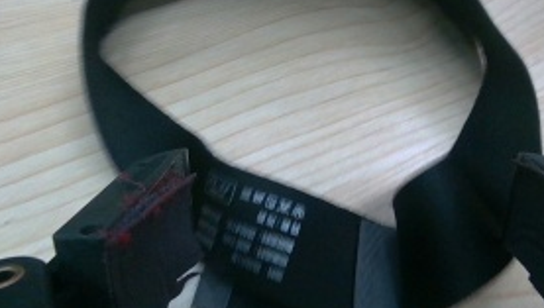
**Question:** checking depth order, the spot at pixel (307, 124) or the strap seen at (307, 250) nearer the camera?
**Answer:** strap seen at (307, 250)

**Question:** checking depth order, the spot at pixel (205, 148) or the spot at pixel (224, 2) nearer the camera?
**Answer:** spot at pixel (205, 148)

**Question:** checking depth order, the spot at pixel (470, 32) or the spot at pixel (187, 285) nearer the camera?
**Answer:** spot at pixel (187, 285)

